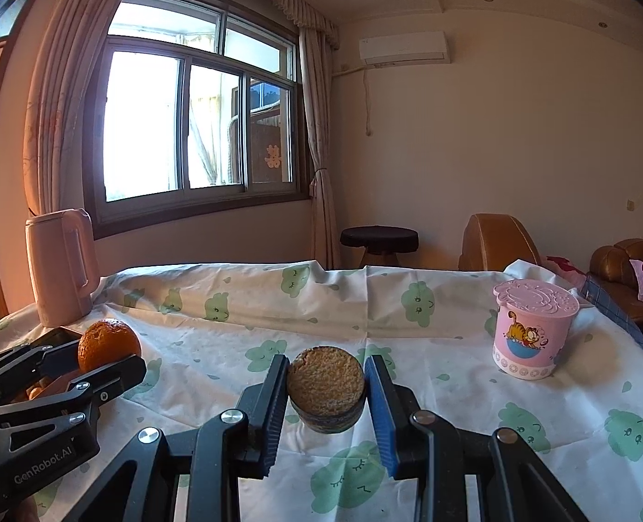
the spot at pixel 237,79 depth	1.68 m
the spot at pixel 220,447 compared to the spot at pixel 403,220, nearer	the spot at pixel 220,447
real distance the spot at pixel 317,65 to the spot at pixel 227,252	1.79 m
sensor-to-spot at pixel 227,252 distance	1.70 m
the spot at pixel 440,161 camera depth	2.12 m
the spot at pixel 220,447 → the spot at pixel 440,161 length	2.46 m
